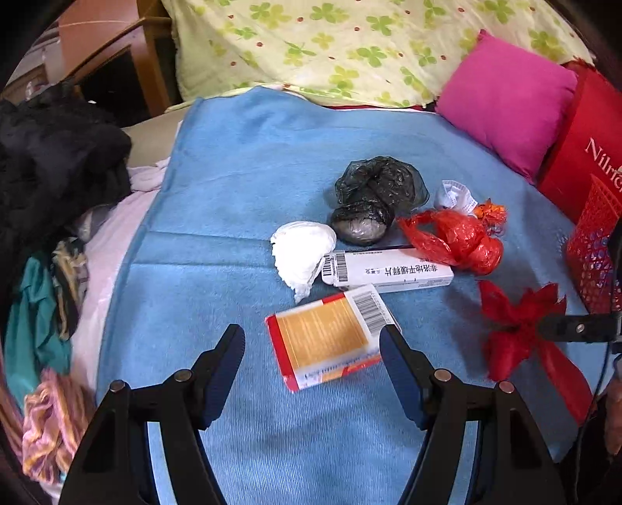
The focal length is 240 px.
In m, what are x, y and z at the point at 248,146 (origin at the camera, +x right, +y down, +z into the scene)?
(-0.118, -0.230, 0.405)

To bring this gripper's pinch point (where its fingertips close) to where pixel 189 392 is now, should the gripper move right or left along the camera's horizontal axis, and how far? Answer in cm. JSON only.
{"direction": "left", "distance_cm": 4.2}

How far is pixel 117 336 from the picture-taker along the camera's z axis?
0.20 m

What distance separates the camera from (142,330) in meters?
0.20

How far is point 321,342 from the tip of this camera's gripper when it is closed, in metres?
0.02

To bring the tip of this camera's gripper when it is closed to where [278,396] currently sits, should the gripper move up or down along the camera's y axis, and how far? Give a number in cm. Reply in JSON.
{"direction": "down", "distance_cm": 6.6}

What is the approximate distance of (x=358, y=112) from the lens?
503mm

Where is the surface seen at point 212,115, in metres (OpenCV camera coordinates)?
(-0.210, -0.322, 0.404)

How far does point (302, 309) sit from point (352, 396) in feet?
0.26

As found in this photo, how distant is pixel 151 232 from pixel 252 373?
0.25 metres

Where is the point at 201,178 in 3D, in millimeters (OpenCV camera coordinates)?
(-185, -150, 356)

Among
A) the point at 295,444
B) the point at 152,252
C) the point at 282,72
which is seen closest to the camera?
the point at 295,444

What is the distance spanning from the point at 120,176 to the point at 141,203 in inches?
5.25

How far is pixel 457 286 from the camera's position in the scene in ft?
0.68

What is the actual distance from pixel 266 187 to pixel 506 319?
1.075ft

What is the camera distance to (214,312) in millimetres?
211

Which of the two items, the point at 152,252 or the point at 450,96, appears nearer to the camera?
the point at 152,252

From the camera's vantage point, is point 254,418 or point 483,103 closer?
point 254,418

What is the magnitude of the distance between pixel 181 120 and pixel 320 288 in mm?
559

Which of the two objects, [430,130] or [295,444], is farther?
[430,130]

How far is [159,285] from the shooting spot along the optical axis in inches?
9.15

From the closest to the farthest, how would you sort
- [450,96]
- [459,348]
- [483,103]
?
1. [459,348]
2. [483,103]
3. [450,96]

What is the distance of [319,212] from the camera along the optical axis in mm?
279

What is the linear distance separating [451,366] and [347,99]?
27.63 inches

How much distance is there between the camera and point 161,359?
183 mm

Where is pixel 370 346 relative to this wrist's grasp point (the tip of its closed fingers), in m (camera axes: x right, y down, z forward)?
(0.038, 0.015, 0.010)

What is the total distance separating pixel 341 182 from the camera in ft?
0.86
